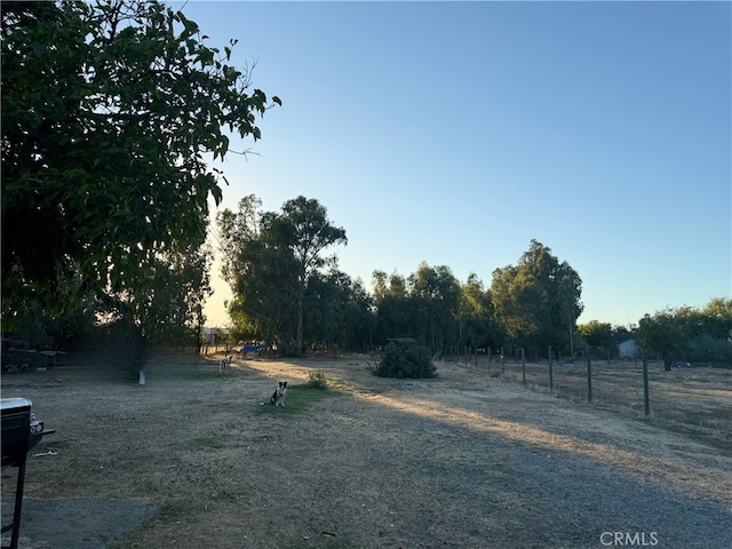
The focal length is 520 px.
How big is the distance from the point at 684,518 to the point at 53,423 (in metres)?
12.1

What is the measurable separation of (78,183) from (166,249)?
1.21 metres

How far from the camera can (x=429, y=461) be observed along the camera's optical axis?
8.03m

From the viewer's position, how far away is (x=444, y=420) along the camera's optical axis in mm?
12641

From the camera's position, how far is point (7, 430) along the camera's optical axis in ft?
10.7

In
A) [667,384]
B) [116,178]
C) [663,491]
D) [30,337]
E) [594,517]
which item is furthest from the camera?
[30,337]

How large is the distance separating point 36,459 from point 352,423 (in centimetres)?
618

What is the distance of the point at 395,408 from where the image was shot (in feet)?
49.1

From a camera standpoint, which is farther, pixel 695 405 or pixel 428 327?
pixel 428 327

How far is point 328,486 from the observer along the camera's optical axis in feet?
21.4

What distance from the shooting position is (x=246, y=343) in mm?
68625

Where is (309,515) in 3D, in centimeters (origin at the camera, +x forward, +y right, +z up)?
(538, -59, -249)

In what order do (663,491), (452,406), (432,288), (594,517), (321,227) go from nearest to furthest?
(594,517)
(663,491)
(452,406)
(321,227)
(432,288)

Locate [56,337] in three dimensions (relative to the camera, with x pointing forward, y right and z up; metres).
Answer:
(38.03, -22.59, -4.63)

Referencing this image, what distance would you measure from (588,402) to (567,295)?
59378mm

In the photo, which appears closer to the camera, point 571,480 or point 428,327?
point 571,480

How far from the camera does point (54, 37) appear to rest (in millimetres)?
3527

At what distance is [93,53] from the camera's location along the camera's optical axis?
3762 millimetres

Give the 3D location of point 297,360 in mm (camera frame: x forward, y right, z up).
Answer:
(50031, -6536, -8294)

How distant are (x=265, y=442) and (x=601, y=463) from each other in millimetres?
5628

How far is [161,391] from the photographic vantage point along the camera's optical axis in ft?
66.1

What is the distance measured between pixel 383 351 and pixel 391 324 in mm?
37777

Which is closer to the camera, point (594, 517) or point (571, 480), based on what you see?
point (594, 517)
